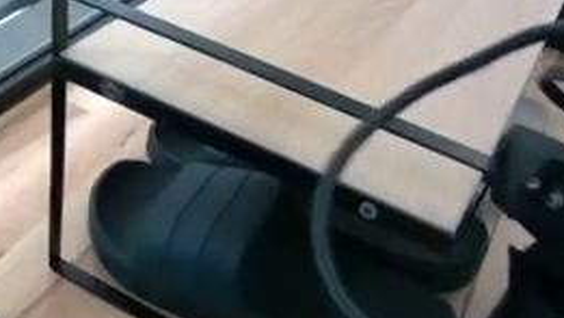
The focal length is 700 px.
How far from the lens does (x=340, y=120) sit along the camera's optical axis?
0.323 m

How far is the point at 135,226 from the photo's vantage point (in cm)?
42.2

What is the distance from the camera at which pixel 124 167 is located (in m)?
0.458

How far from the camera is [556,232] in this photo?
33.4cm

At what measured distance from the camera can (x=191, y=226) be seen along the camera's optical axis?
0.417m

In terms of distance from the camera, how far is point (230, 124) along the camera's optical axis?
0.309 meters

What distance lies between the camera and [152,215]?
1.384 feet

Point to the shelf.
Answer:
(338,46)

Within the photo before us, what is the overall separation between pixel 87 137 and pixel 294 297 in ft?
0.728

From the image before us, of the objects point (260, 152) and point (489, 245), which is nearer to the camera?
point (260, 152)

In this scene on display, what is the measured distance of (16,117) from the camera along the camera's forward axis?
51.5cm

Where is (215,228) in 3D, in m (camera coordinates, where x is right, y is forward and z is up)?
(-0.041, 0.419, -0.042)

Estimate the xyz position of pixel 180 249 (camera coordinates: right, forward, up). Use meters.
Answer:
(-0.060, 0.403, -0.053)

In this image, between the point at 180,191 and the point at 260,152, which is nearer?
the point at 260,152

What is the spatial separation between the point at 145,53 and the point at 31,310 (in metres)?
0.166

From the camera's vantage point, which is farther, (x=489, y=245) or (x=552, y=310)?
(x=489, y=245)

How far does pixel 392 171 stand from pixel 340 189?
0.078 feet

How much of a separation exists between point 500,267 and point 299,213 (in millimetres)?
139
